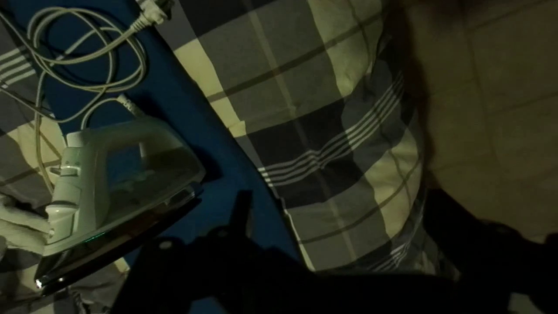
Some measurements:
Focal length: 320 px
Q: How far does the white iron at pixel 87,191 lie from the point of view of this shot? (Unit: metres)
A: Estimated at 0.310 m.
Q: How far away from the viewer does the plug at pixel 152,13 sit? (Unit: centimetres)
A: That's 37.9 cm.
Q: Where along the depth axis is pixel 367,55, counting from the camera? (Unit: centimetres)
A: Maybe 44.6 cm.
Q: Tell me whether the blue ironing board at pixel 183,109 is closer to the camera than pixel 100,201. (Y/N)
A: N
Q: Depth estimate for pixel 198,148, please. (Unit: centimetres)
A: Its depth is about 48.4 cm.
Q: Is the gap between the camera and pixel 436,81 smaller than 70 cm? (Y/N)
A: N
